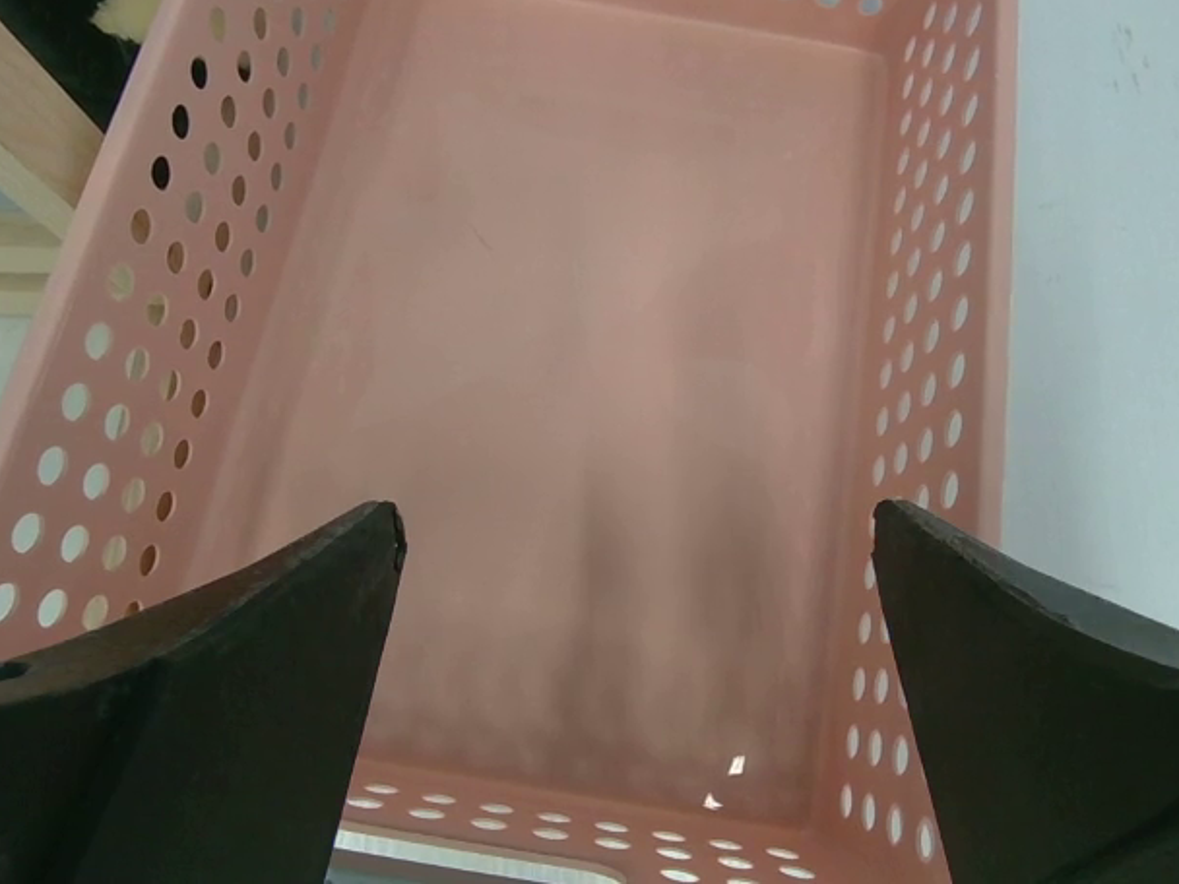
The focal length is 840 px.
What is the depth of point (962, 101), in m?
0.229
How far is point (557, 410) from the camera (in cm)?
26.1
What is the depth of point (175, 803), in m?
0.079
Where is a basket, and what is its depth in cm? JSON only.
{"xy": [76, 439], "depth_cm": 18.6}
